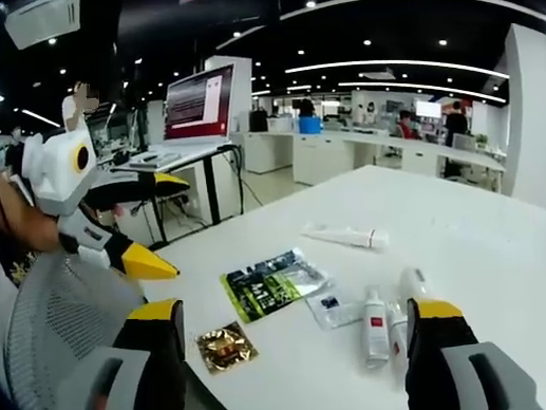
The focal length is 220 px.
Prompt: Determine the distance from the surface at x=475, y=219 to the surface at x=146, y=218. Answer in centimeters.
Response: Roughly 199.4 cm in a straight line.

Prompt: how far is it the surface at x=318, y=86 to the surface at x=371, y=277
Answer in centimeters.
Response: The distance is about 559.3 cm.

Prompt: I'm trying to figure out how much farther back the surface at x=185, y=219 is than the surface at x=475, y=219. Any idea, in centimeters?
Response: The gap is 173.5 cm.

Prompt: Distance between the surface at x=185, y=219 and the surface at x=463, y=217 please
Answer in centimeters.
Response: That's roughly 226.4 cm.

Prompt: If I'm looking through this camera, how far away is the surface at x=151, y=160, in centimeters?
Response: Roughly 47.9 cm from the viewpoint.

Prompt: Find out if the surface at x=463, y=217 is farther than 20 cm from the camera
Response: yes

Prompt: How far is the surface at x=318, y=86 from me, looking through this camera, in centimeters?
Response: It's roughly 491.0 cm from the lens.

